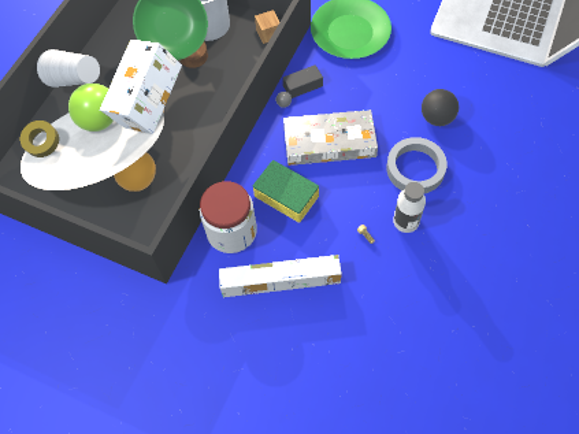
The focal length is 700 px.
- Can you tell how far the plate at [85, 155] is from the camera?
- 1.19 metres
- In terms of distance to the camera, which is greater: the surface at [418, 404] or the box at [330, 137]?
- the box at [330, 137]
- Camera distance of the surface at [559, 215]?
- 1.19 metres
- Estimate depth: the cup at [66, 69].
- 1.20 metres
